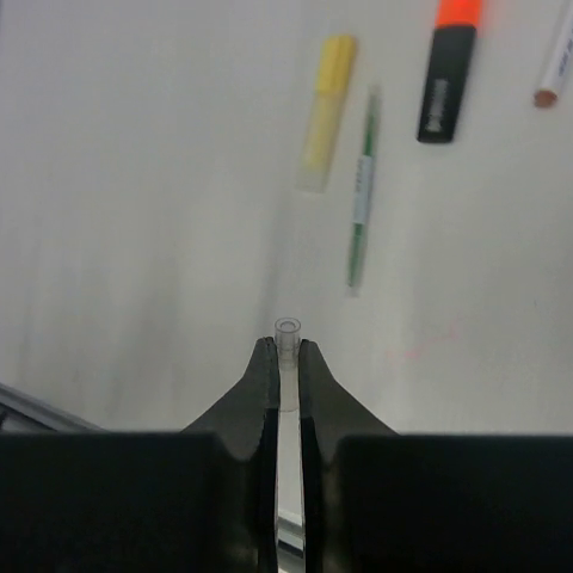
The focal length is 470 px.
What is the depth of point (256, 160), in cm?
38.9
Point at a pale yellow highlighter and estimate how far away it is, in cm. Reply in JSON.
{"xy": [327, 114], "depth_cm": 34.6}
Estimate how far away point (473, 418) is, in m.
0.29
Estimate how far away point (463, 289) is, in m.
0.30
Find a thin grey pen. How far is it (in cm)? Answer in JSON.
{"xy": [361, 221], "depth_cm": 33.3}
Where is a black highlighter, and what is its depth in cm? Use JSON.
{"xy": [449, 72], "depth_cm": 29.9}
